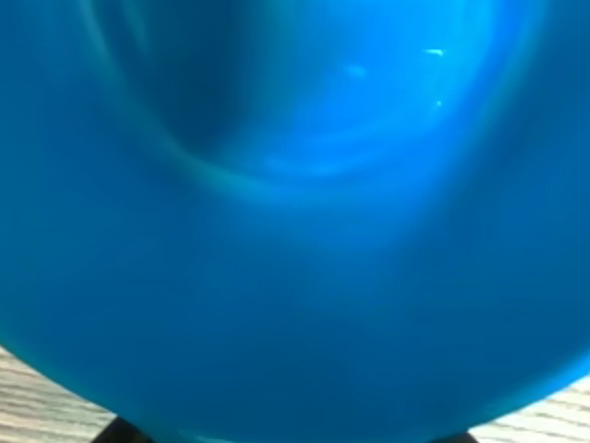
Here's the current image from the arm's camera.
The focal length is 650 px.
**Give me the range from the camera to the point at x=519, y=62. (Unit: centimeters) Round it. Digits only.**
9

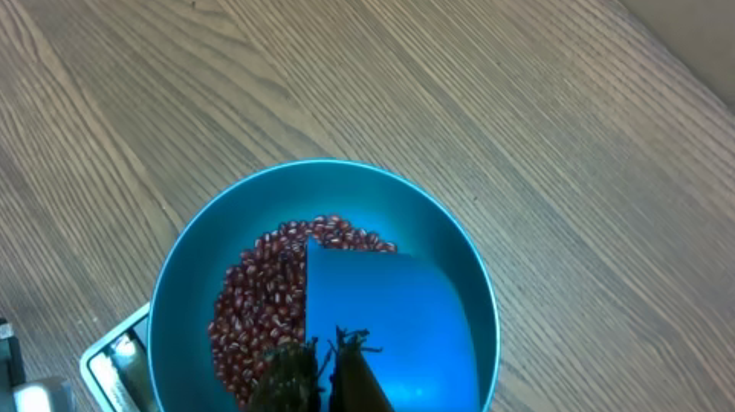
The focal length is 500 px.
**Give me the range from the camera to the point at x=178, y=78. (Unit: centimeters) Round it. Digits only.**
36

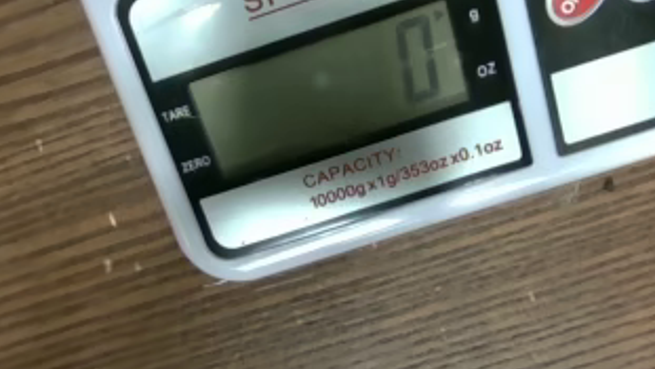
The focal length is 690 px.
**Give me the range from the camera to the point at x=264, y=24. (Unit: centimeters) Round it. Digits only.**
13

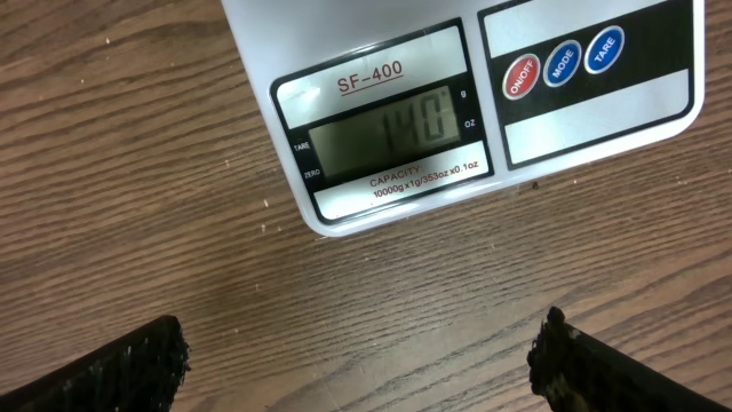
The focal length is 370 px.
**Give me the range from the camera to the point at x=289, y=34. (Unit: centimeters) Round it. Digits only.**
12

